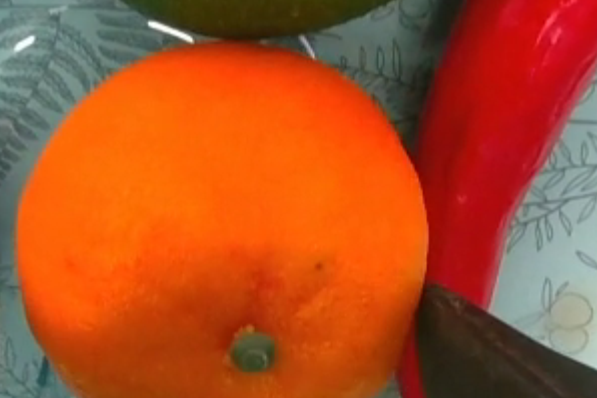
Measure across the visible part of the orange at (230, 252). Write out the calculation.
True span ≈ 6.9 cm
Endpoints: (17, 252), (425, 252)
Span in pixels = 425 − 17 = 408 px
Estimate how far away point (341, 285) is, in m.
0.121
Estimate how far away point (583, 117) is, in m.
0.178
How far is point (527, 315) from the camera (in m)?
0.195
